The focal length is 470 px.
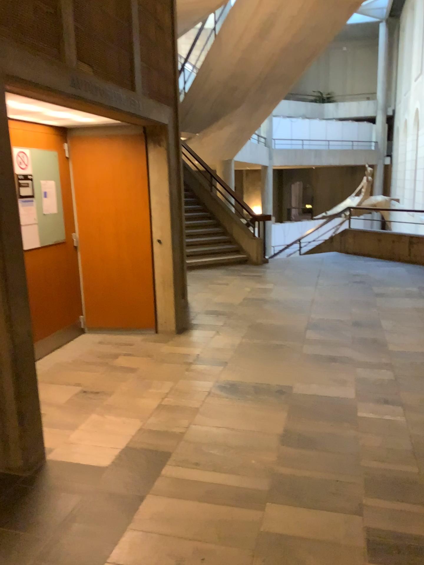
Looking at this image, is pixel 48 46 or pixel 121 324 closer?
pixel 48 46

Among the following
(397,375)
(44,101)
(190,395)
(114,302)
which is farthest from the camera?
(114,302)

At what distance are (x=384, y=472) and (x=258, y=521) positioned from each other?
30.4 inches

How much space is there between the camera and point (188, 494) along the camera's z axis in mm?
2344

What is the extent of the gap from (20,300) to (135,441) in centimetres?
108

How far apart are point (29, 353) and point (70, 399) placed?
0.99 meters

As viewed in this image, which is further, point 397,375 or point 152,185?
point 152,185

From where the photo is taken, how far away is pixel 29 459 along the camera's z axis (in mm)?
2578

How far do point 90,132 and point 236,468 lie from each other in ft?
11.1

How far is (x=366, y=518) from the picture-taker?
2.15 m

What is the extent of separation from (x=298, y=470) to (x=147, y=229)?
9.46 feet

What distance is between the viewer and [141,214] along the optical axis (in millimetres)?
4695

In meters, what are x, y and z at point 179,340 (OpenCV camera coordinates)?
(-0.32, 0.63, 4.63)

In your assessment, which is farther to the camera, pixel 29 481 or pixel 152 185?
pixel 152 185

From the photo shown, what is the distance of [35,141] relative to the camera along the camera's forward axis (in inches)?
165

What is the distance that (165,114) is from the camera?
445 centimetres

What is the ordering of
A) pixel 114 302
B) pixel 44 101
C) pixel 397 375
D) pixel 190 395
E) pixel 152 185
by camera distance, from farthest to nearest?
pixel 114 302 > pixel 152 185 > pixel 397 375 > pixel 190 395 > pixel 44 101

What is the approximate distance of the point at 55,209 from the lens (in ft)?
14.7

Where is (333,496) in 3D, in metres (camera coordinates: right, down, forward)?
(0.60, 1.08, 2.30)

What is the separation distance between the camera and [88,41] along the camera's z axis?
3.70m

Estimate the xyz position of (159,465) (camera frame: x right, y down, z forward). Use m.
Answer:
(-0.29, 1.05, 2.59)

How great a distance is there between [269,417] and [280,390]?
409mm

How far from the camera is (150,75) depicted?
480 centimetres
